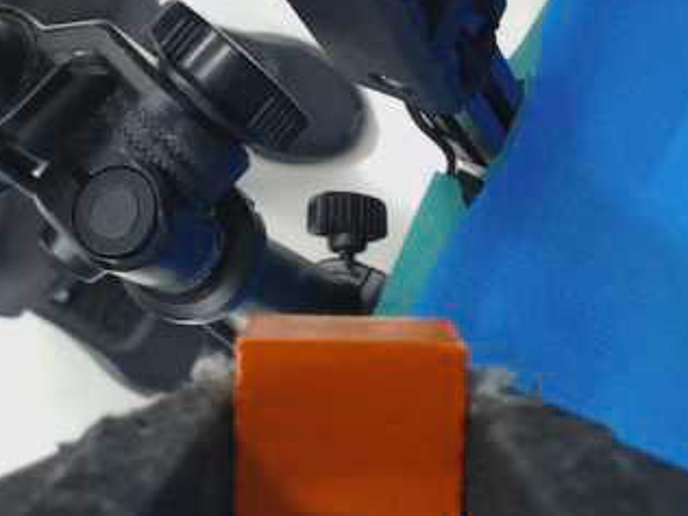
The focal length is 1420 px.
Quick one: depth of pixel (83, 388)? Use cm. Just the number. 147
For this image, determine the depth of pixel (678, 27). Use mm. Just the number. 443
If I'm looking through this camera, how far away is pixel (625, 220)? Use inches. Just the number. 17
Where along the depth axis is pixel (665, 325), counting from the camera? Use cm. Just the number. 43
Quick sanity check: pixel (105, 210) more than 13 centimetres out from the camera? Yes.
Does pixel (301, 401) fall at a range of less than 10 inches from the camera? Yes.
